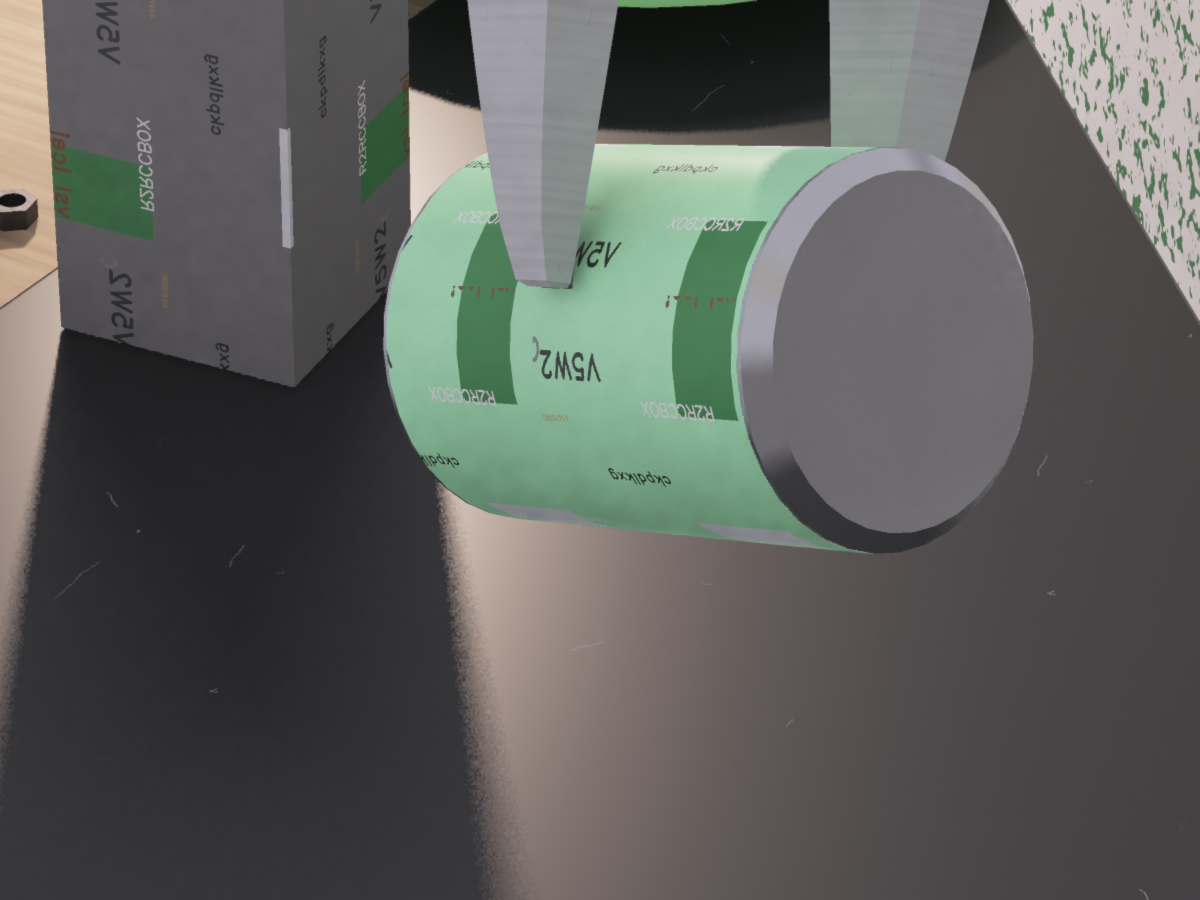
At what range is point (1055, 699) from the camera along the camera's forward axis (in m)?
1.286

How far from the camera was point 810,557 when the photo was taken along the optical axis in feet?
4.395

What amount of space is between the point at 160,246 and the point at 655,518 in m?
0.487

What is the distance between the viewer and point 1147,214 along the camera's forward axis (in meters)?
1.803

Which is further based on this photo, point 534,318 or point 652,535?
point 652,535

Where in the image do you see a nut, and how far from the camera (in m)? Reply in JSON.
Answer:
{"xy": [17, 209], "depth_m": 1.476}

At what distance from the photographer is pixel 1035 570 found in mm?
1335

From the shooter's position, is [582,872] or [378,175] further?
[378,175]

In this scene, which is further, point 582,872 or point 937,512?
point 582,872

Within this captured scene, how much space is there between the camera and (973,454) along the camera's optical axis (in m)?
0.924

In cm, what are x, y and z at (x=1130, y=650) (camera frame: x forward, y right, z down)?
(130.5, 13.8, 5.2)

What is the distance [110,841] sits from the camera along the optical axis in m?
1.233

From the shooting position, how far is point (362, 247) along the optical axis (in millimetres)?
1428

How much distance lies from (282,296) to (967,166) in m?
0.238

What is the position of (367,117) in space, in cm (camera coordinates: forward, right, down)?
(141.0, -6.5, -9.3)

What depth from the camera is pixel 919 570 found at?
4.380 feet

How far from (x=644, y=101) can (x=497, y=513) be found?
1.896ft

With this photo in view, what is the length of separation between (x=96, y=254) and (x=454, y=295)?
18.75 inches
